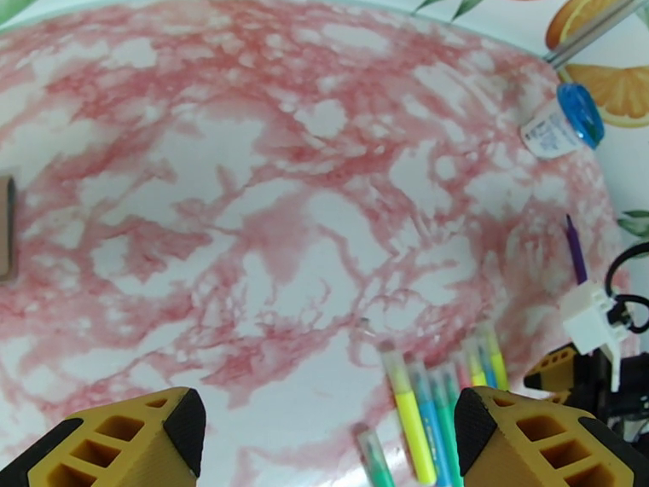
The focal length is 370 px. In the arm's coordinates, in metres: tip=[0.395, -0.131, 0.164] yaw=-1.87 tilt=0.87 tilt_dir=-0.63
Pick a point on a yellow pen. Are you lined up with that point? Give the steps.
Yellow pen: pixel (407, 408)
Spot straight below the gripper: (247, 373)
Gap right in the picture ~ 0.122 m
Gap up in the picture ~ -0.032 m
Picture right, in the arm's axes = (cos(yaw), sin(yaw)) = (cos(-1.87), sin(-1.87)) = (-0.295, -0.956)
Picture up, in the arm's axes = (-sin(yaw), cos(yaw)) = (0.956, -0.295)
Move = gap right * picture right + gap up * picture up = 0.122 * (-0.295, -0.956) + (-0.032) * (0.956, -0.295) = (-0.067, -0.107) m
Goal = tip + move = (0.395, -0.131) + (-0.067, -0.107) = (0.328, -0.238) m
Distance to move = sqrt((-0.067)**2 + (-0.107)**2) = 0.126 m
Lined up (within 0.02 m)? 0.126 >= 0.02, so no
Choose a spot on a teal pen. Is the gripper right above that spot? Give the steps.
Teal pen: pixel (379, 473)
Spot straight below the gripper: (247, 373)
Gap right in the picture ~ 0.098 m
Gap up in the picture ~ -0.085 m
Picture right, in the arm's axes = (cos(yaw), sin(yaw)) = (cos(-1.87), sin(-1.87)) = (-0.295, -0.956)
Picture up, in the arm's axes = (-sin(yaw), cos(yaw)) = (0.956, -0.295)
Move = gap right * picture right + gap up * picture up = 0.098 * (-0.295, -0.956) + (-0.085) * (0.956, -0.295) = (-0.110, -0.069) m
Goal = tip + move = (0.395, -0.131) + (-0.110, -0.069) = (0.285, -0.200) m
Distance to move = sqrt((-0.110)**2 + (-0.069)**2) = 0.130 m
Lined up (within 0.02 m)? 0.130 >= 0.02, so no
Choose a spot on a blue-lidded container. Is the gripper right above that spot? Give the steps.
Blue-lidded container: pixel (566, 124)
Spot straight below the gripper: (247, 373)
Gap right in the picture ~ 0.347 m
Gap up in the picture ~ 0.262 m
Picture right, in the arm's axes = (cos(yaw), sin(yaw)) = (cos(-1.87), sin(-1.87)) = (-0.295, -0.956)
Picture up, in the arm's axes = (-sin(yaw), cos(yaw)) = (0.956, -0.295)
Move = gap right * picture right + gap up * picture up = 0.347 * (-0.295, -0.956) + 0.262 * (0.956, -0.295) = (0.148, -0.409) m
Goal = tip + move = (0.395, -0.131) + (0.148, -0.409) = (0.543, -0.540) m
Distance to move = sqrt(0.148**2 + (-0.409)**2) = 0.435 m
Lined up (within 0.02 m)? 0.435 >= 0.02, so no
